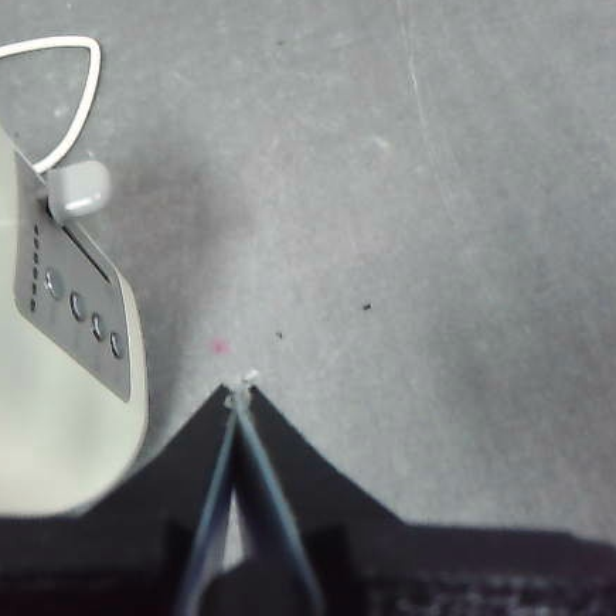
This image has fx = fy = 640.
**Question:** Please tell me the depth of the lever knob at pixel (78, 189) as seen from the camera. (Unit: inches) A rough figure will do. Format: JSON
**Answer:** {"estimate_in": 11}

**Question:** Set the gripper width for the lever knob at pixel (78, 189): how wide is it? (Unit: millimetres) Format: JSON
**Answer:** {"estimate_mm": 28}

